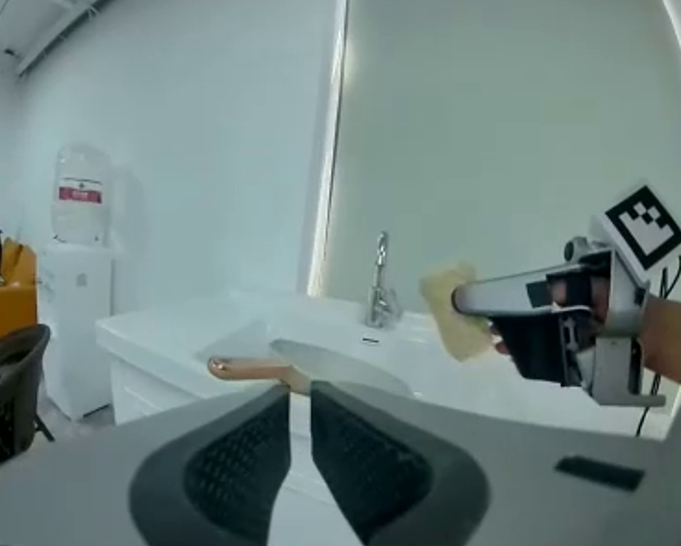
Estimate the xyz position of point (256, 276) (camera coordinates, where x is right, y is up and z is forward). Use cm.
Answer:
(-27.7, -1.5, 89.6)

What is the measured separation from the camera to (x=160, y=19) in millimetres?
952

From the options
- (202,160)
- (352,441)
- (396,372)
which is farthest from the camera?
(202,160)

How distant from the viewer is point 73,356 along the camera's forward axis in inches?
34.73

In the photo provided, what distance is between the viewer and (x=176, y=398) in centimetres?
44.5

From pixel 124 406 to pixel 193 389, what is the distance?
11.99 inches

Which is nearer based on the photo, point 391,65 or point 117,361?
point 117,361

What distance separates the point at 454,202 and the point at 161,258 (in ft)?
3.697

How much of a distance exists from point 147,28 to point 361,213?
1.598m

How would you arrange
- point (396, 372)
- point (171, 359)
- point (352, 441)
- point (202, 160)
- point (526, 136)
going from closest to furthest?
1. point (352, 441)
2. point (171, 359)
3. point (396, 372)
4. point (526, 136)
5. point (202, 160)

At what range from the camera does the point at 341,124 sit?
3.129 ft

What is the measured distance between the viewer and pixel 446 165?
0.883m

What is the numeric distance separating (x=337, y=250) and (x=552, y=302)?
0.824 metres

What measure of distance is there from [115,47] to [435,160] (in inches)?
77.07

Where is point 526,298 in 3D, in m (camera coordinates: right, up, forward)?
(0.140, -0.021, 0.196)

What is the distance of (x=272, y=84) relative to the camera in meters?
0.832

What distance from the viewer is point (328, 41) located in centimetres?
81.5

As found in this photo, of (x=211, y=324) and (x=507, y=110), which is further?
(x=507, y=110)

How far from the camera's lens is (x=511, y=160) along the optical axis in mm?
833

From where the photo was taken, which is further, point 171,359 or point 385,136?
point 385,136

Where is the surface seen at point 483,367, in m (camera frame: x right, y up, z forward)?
(0.344, -0.228, 0.637)

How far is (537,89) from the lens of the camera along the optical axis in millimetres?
783

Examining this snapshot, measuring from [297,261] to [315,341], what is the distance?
10.21 inches
